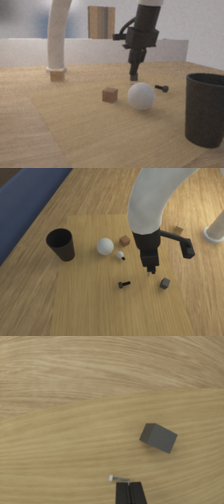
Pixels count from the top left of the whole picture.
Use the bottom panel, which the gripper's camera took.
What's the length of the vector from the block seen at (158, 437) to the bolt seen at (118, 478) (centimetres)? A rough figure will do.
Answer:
About 7 centimetres.
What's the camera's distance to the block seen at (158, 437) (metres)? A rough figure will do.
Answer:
About 0.12 metres.
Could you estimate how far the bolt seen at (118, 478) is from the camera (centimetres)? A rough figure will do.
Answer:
About 14 centimetres.
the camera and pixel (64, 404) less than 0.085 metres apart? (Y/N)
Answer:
N.
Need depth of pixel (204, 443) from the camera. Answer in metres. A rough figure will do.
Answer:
About 0.15 metres.
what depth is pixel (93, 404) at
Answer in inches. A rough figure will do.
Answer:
About 6 inches.
